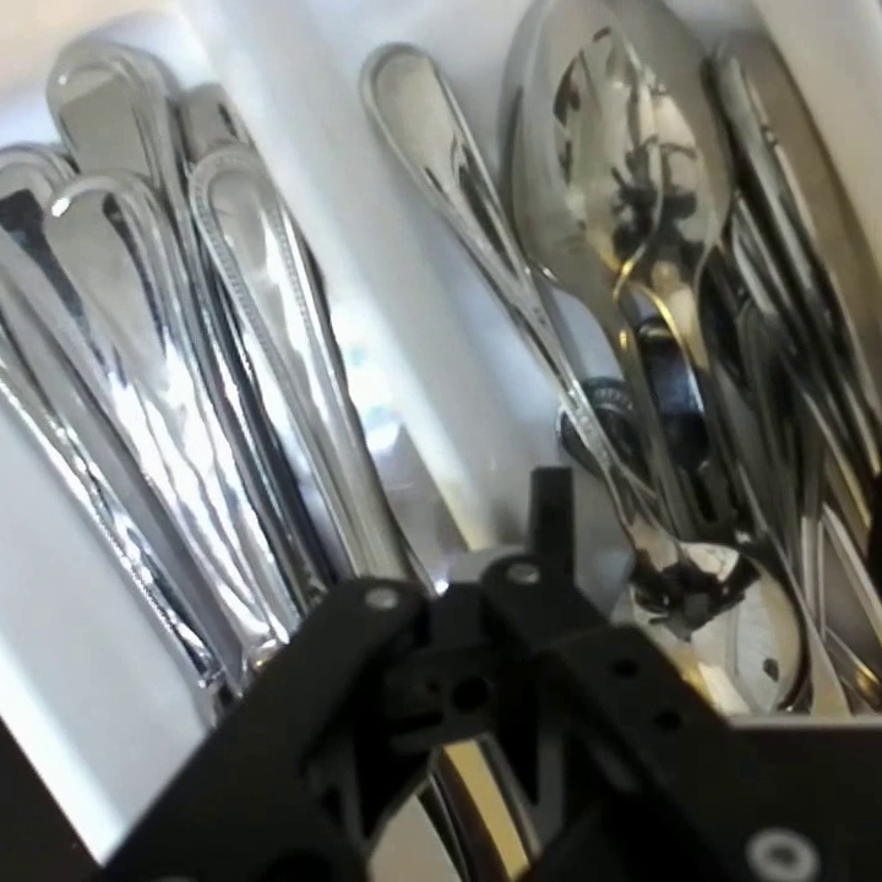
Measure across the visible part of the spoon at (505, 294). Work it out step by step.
Physical span ≈ 13.2 cm
Edge pixels: (363, 80), (718, 615)
Apparent span = √((718 − 363)² + (615 − 80)²) = 642 px
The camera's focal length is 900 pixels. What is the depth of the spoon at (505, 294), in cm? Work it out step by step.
Depth = focal length × physical span ÷ apparent span = 900 × 13.2 ÷ 642 = 18.5 cm
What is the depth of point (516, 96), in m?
0.177
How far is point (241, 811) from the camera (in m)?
0.082
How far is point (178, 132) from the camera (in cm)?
18.1
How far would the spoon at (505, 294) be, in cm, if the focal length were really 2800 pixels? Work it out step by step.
Depth = focal length × physical span ÷ apparent span = 2800 × 13.2 ÷ 642 = 57.6 cm
